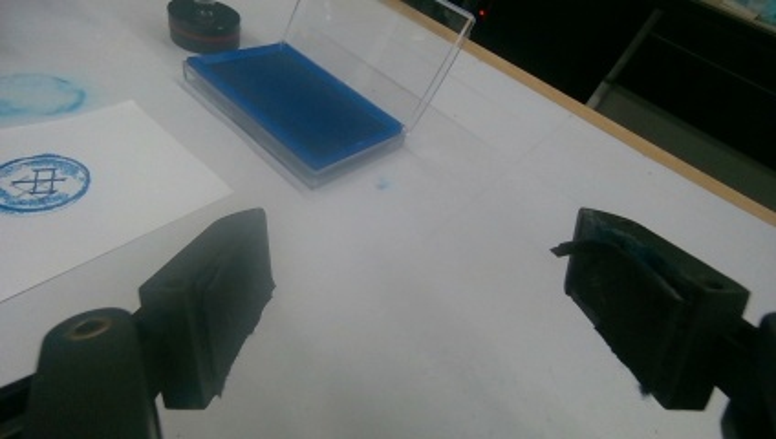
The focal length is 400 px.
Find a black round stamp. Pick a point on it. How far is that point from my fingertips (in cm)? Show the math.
Where the fingertips would meet: at (418, 242), depth ≈ 11.2 cm
Black round stamp: at (202, 24), depth ≈ 29.4 cm
Forward = object depth − fingertip depth = 29.4 − 11.2 = 18.2 cm
Right of the fingertips ≈ -14.6 cm
Down from the fingertips ≈ -15.1 cm
Distance = √(forward² + right² + down²) = √(18.2² + (-14.6)² + (-15.1)²) = 27.8 cm
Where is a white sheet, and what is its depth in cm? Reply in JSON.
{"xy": [90, 196], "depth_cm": 19.1}
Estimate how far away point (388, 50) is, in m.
0.292
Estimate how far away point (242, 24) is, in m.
0.360
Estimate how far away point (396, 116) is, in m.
0.306
